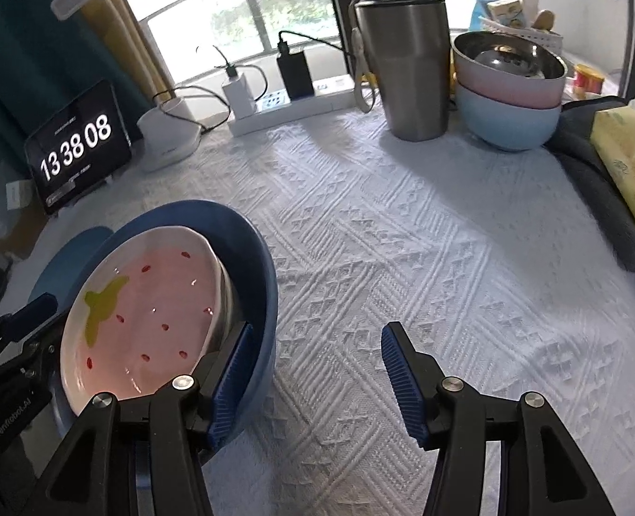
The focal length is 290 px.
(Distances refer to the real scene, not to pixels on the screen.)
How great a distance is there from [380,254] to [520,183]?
0.512 ft

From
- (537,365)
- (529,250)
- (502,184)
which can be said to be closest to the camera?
(537,365)

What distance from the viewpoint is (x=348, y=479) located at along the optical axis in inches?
5.00

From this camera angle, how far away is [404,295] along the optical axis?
18.8 centimetres

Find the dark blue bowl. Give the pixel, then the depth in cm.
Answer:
(256, 273), 13.9 cm

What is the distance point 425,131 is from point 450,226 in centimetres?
12.6

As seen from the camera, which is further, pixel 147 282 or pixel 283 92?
pixel 283 92

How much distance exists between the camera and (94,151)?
1.242ft

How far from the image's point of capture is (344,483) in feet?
0.414

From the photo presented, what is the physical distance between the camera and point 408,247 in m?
0.209

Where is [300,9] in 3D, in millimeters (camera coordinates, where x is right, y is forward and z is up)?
(-106, 1336, 1568)

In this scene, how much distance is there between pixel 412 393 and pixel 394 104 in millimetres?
274

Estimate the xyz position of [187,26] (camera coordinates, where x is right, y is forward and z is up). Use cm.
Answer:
(-87.7, 133.2, 154.0)

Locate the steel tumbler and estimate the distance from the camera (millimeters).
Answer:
(404,65), 216 millimeters

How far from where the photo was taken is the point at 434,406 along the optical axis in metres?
0.071

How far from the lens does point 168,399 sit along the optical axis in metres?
0.069

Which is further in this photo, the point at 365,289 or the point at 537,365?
the point at 365,289

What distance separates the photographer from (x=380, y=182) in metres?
0.257

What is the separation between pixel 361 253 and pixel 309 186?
99 millimetres
